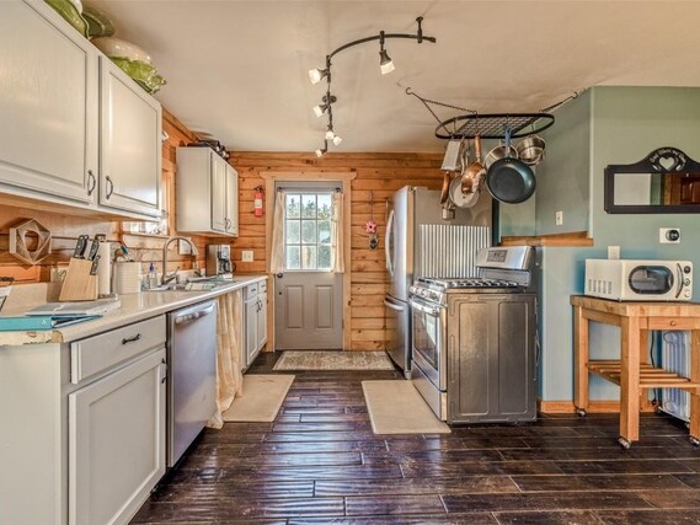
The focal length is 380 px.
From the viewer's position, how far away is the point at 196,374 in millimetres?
2112

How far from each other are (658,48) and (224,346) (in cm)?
333

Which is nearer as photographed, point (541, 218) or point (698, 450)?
point (698, 450)

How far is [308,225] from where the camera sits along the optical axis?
15.2 ft

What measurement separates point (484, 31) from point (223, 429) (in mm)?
2835

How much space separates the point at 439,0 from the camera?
5.94 feet

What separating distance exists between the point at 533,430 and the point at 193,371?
7.08 feet

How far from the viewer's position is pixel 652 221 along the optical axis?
2808 millimetres

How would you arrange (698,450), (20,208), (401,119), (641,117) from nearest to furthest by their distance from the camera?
(20,208), (698,450), (641,117), (401,119)

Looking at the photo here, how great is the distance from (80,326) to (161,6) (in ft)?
5.23

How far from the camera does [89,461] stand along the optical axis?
49.1 inches

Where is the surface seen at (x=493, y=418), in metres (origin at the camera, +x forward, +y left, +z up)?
(2.59, -0.97, -1.06)

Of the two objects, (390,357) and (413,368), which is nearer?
(413,368)

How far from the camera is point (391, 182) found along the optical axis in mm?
4563

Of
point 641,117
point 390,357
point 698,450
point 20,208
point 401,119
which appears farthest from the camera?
point 390,357

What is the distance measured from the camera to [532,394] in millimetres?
2614

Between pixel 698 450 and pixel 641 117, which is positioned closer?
pixel 698 450

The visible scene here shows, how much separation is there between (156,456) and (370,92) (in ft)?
8.64

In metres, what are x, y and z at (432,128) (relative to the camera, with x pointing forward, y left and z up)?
(3.69, -0.79, 1.29)

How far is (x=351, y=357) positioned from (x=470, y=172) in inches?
92.3

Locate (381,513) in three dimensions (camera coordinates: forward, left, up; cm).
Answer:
(168, -14, -111)

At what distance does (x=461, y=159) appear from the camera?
3.15 metres

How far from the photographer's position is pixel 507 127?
3.08 m
